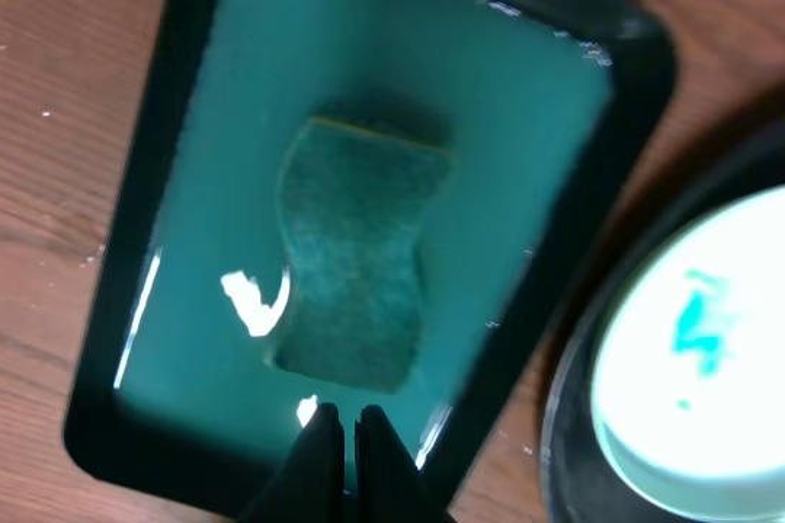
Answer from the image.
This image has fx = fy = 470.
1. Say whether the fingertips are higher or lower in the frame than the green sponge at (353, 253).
lower
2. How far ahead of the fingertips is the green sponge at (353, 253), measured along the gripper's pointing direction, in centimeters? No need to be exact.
12
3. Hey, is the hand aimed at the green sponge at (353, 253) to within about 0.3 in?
no
